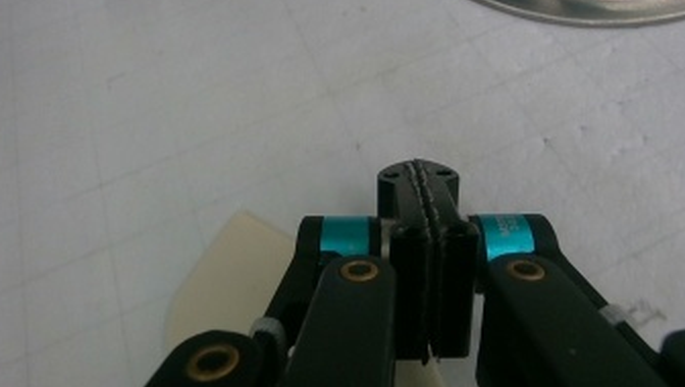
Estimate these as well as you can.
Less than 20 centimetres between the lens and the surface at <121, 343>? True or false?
True
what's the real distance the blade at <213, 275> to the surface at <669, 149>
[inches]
Approximately 4.7 inches
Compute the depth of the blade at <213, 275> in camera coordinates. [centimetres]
Approximately 11.0 centimetres
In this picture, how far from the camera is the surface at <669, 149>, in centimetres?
Approximately 10.8 centimetres
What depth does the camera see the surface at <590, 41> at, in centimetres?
Approximately 12.7 centimetres
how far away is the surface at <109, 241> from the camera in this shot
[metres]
Approximately 0.119 metres
